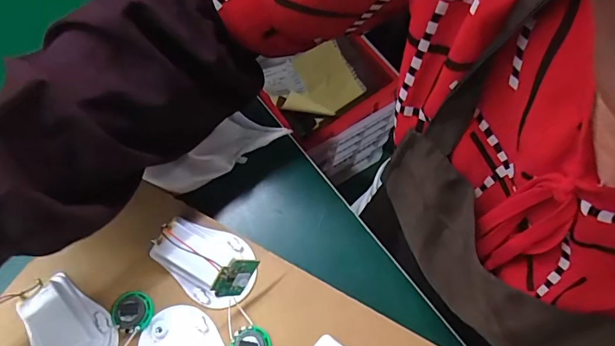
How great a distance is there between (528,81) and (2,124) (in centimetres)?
25.4

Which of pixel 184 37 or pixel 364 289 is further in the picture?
pixel 364 289

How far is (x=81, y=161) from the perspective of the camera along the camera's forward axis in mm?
234

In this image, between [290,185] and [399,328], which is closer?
[399,328]

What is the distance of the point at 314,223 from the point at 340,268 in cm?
4.3

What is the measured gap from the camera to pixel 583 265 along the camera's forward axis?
0.728ft

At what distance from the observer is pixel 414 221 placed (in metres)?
0.298

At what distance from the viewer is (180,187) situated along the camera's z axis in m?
0.343

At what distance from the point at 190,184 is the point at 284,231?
0.088 m

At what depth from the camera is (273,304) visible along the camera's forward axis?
0.305 metres

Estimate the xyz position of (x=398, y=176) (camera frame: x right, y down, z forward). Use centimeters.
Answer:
(6.6, 0.3, 30.0)

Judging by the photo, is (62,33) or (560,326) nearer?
(560,326)

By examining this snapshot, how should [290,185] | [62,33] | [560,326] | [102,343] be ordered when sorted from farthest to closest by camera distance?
[290,185], [102,343], [62,33], [560,326]

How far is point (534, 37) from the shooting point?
19.8 centimetres

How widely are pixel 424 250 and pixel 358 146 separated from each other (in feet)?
2.377

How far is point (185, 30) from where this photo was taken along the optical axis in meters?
0.250

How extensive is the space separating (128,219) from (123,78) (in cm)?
12.5

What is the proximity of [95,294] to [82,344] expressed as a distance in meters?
0.038

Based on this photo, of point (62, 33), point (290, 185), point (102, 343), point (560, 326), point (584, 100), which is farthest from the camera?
point (290, 185)

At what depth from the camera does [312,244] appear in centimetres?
34.3

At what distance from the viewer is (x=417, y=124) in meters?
0.271

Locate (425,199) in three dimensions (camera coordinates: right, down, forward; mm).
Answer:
(80, 18, 280)

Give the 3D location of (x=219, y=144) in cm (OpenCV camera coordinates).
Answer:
(-7.2, -2.3, 34.3)
